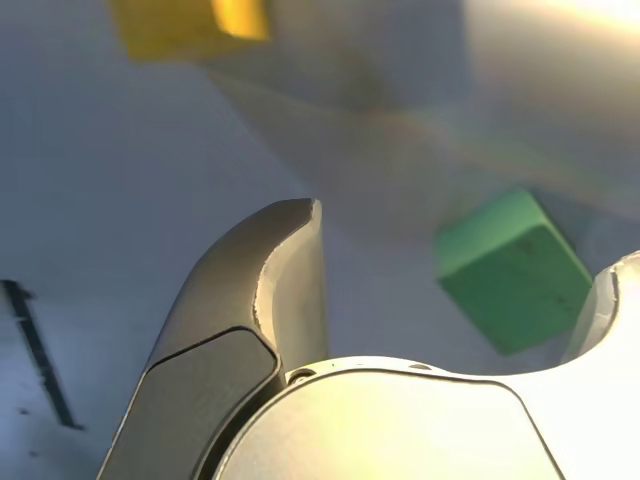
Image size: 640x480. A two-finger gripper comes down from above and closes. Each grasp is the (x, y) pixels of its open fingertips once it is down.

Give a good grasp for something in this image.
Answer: [[445, 302], [594, 222]]

